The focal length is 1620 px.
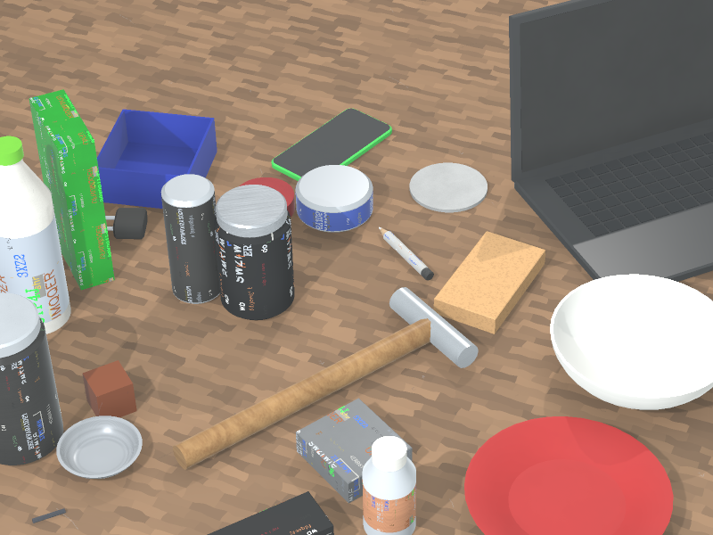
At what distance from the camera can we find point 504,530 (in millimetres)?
1419

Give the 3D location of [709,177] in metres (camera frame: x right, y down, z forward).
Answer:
(0.396, -0.100, 1.808)

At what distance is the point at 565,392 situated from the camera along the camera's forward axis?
61.67 inches

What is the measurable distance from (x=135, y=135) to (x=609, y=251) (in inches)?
22.50

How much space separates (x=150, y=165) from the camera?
6.096ft

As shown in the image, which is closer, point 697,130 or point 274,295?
point 274,295

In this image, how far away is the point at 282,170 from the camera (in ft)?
6.046

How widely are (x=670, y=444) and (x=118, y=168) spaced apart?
2.359 feet

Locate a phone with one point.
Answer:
[332, 144]

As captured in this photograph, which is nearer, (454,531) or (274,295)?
(454,531)

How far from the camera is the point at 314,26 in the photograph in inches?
82.33

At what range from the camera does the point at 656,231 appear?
68.36 inches

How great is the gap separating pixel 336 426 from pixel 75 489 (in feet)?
0.808

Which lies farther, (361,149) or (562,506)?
(361,149)

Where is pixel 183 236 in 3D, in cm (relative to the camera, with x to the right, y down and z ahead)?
(-17.3, -3.1, 161.4)

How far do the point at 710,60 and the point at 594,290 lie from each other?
1.241 ft

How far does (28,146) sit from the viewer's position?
6.218 ft

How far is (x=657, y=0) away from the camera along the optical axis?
1.765 m

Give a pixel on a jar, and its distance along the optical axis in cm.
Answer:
(254, 252), 158.9 cm
